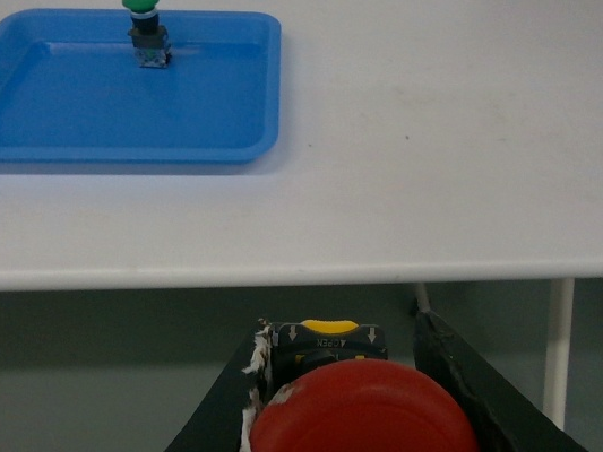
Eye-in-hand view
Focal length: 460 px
dist the red button @ column 363, row 426 to pixel column 489, row 115: 53.1 cm.
range to the red button @ column 363, row 426: 6.5 cm.
pixel column 522, row 410-pixel column 489, row 115 closer to camera: Pixel column 522, row 410.
viewer distance to pixel column 233, row 251: 39.4 cm.
nearest pick (pixel column 146, row 285, pixel column 350, row 377): Pixel column 350, row 377.
